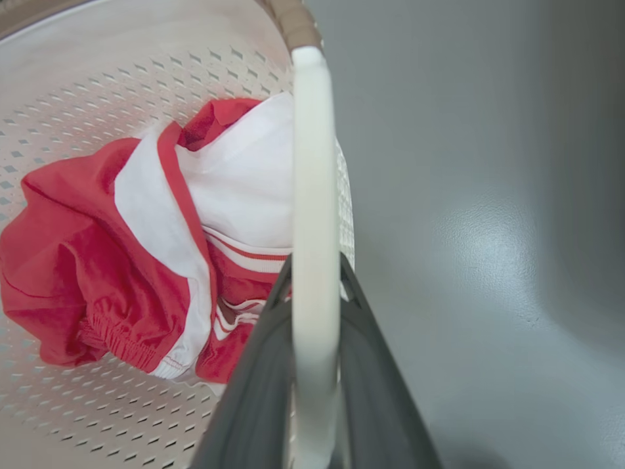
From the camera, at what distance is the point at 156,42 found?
14.8 centimetres

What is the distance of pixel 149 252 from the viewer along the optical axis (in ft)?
0.57

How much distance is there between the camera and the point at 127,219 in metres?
0.17

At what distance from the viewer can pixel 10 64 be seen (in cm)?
14.7

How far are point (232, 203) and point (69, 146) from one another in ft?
0.42

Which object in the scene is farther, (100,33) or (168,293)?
(168,293)

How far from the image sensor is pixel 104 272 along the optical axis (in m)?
0.18

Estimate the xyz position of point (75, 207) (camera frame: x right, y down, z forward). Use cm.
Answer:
(-14.5, -1.7, 19.0)

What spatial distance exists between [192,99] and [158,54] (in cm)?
2.9

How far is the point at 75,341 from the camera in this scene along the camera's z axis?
0.654 feet

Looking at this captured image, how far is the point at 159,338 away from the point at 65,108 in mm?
145

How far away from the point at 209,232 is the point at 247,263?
2.8cm

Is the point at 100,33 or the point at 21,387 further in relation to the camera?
the point at 21,387

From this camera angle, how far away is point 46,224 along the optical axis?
0.623 feet

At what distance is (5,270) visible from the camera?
0.18 meters

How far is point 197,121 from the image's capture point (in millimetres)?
186

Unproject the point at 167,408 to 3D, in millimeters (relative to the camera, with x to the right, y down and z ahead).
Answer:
(-92, 111, 200)

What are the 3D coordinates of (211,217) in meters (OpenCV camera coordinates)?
(-0.054, -0.010, 0.174)

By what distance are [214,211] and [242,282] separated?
44 millimetres

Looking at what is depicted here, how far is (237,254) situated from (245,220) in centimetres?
2.0
